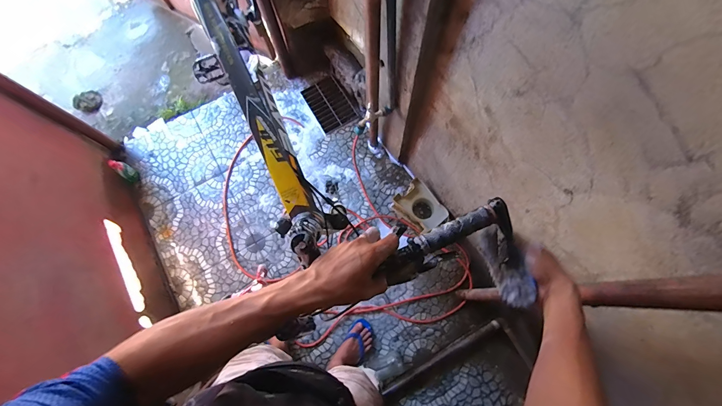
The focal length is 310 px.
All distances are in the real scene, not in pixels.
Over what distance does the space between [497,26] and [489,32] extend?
0.092 ft

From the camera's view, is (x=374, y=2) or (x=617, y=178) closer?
(x=617, y=178)

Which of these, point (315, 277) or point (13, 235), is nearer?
point (315, 277)

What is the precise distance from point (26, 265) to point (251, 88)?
0.869m

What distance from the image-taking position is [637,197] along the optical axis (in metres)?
0.550

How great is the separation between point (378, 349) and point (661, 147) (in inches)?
45.71

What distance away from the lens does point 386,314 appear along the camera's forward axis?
135.7 centimetres

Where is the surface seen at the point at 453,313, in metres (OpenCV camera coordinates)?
(0.396, 0.471, 1.347)

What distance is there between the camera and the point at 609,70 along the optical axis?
0.491 metres

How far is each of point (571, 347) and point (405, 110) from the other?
895 millimetres

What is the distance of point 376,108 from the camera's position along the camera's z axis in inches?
48.27

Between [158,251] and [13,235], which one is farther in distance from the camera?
[158,251]

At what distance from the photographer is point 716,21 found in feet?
1.169

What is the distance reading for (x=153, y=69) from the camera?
180.1cm

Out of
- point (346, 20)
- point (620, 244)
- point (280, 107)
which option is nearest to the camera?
point (620, 244)

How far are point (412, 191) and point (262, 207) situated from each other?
0.715 m

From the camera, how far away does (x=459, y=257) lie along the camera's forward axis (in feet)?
4.592

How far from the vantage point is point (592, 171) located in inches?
24.14

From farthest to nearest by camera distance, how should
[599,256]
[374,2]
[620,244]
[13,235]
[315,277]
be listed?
[13,235] → [374,2] → [599,256] → [620,244] → [315,277]

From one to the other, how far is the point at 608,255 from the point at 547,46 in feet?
1.480

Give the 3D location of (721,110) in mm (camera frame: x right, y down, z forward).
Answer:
(447, -115, 390)

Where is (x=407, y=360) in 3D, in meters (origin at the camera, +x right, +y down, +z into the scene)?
(0.191, 0.653, 1.301)

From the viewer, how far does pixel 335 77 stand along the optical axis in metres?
1.723
